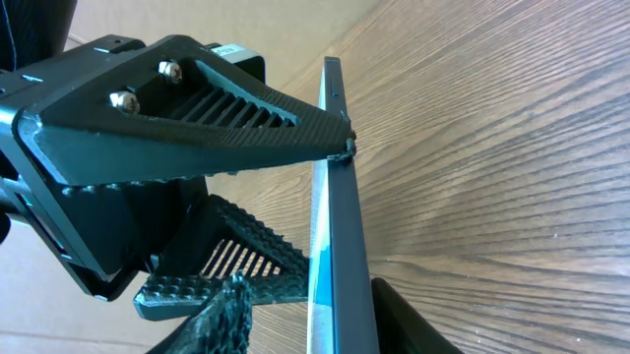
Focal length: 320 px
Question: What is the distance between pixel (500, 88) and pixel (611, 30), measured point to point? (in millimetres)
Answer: About 69 millimetres.

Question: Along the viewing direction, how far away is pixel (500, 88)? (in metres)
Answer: It's about 0.255 metres away.

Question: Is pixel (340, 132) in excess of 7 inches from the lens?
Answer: No

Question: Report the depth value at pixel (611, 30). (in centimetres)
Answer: Estimated at 20.1 centimetres.

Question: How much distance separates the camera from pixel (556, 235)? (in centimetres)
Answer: Roughly 19.1 centimetres.

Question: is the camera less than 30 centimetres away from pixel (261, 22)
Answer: No

